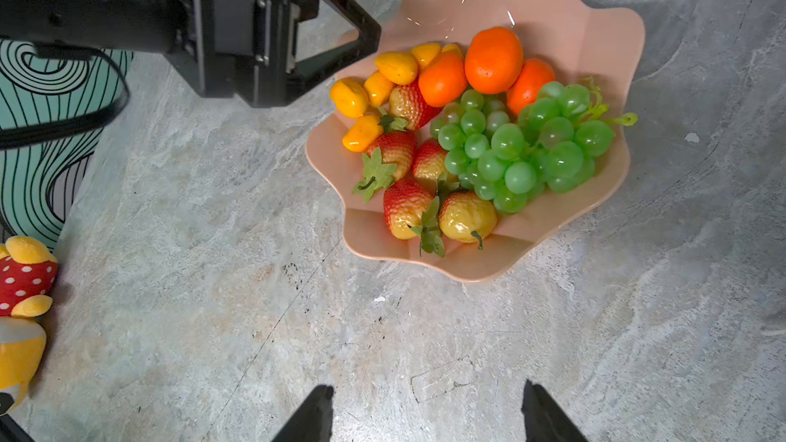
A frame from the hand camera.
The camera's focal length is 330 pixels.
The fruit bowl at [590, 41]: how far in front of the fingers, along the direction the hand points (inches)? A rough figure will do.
8
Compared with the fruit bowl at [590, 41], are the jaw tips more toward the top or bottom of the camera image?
bottom
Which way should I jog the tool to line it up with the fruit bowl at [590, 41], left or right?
right
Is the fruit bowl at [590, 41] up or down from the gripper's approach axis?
up
